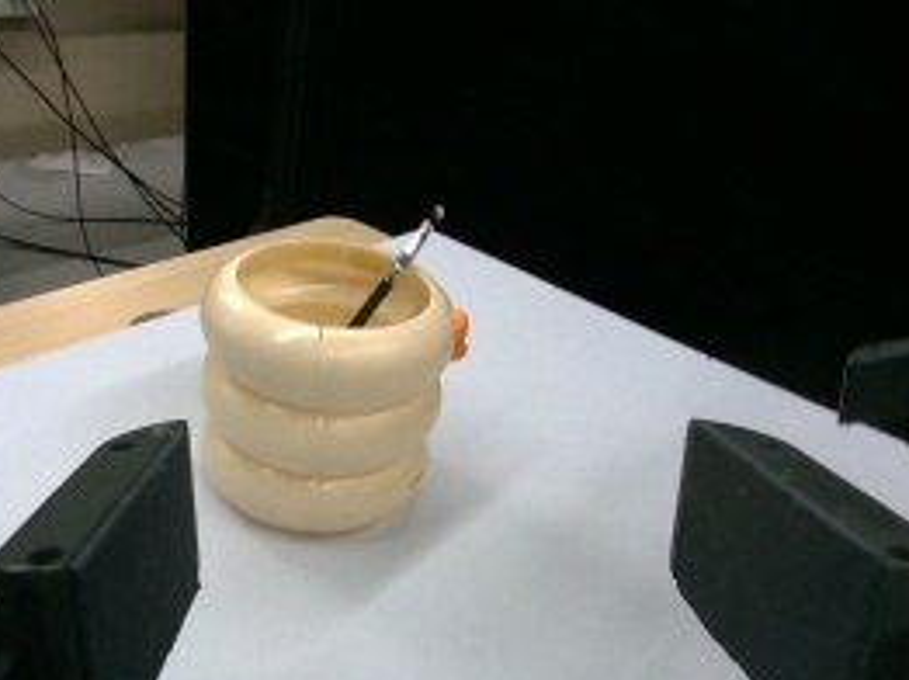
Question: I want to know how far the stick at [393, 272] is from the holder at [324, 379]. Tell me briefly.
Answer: approx 7.7 centimeters

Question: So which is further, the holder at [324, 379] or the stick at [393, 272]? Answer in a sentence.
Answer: The stick lies farther out.

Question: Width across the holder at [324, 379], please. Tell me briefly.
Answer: 9.2 centimeters, roughly.

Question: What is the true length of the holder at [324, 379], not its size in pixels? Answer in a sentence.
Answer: It measures roughly 13.0 centimeters.

